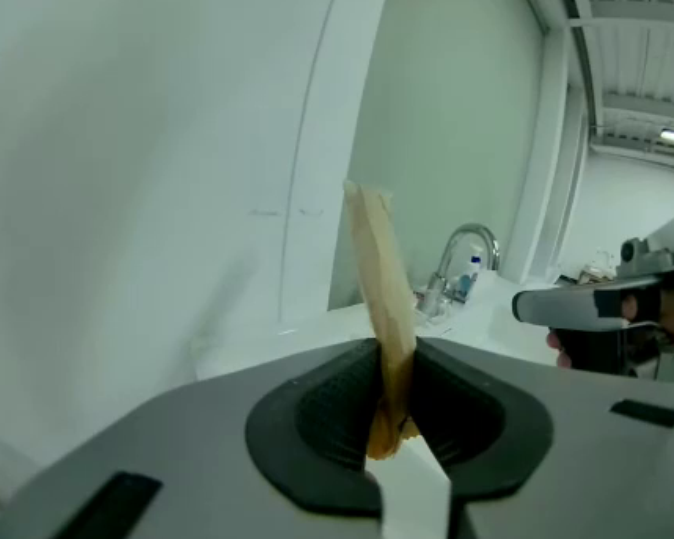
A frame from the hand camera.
**Question:** how far away is point (555, 71) from the camera in this shot
**Answer:** 86.9 cm

**Question:** From where the camera sits, does point (421, 143) lie nearer than point (234, 178)? (Y/N)
**Answer:** N

**Question:** Camera distance of point (271, 91)?
**Answer:** 26.3 cm

**Question:** What's the camera depth reading for point (219, 206)?
**Answer:** 30.0 cm

**Question:** Depth to point (564, 234), please.
**Answer:** 218.4 cm

**Question:** How far away from the viewer does point (209, 318) sit?
**Answer:** 35.3 cm

**Question:** what is distance between point (555, 71) and point (564, 234)
**Answer:** 221.0 cm

**Question:** In the actual world, point (234, 178) is how far from point (421, 143)?
**Answer:** 56.3 cm

